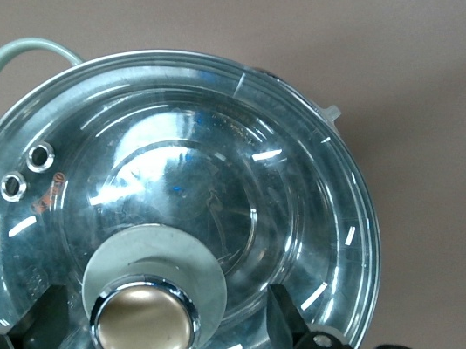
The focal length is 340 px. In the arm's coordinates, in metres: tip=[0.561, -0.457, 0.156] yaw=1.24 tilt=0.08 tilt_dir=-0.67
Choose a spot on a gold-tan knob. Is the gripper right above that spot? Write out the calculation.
Gold-tan knob: pixel (144, 325)
Spot straight below the gripper: (168, 292)
Error right in the picture ≈ -0.007 m
Error up in the picture ≈ 0.004 m
Picture right, in the arm's axes = (cos(yaw), sin(yaw)) = (cos(1.24), sin(1.24)) = (0.325, 0.946)
Picture up, in the arm's axes = (-sin(yaw), cos(yaw)) = (-0.946, 0.325)
Move = error right · picture right + error up · picture up = -0.007 · (0.325, 0.946) + 0.004 · (-0.946, 0.325) = (-0.006, -0.005) m
Target = tip + move = (0.561, -0.457) + (-0.006, -0.005) = (0.555, -0.462) m
Distance to move = √((-0.006)² + (-0.005)²) = 0.008 m
Lined up (within 0.02 m)? 0.008 < 0.02, so yes
